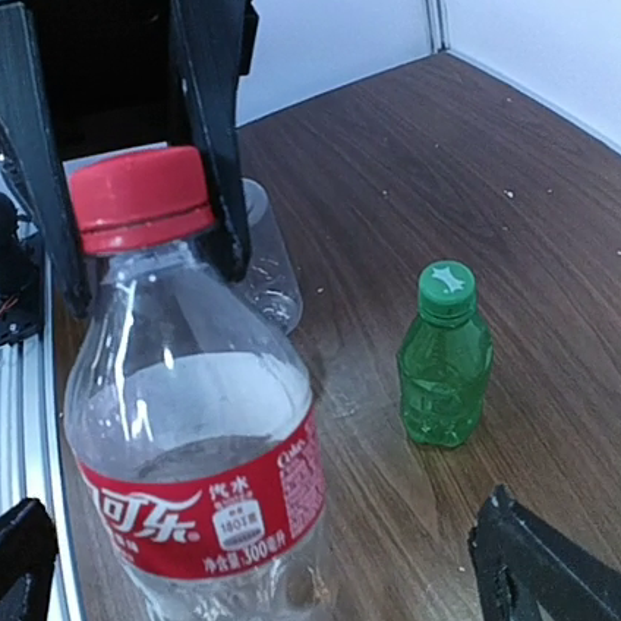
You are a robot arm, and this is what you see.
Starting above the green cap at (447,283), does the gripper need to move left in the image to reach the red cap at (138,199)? yes
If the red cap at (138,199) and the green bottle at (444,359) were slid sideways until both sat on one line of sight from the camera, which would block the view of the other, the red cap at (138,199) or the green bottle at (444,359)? the red cap
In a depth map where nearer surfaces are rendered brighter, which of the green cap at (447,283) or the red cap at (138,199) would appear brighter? the red cap
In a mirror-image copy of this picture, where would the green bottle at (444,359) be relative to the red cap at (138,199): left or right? left
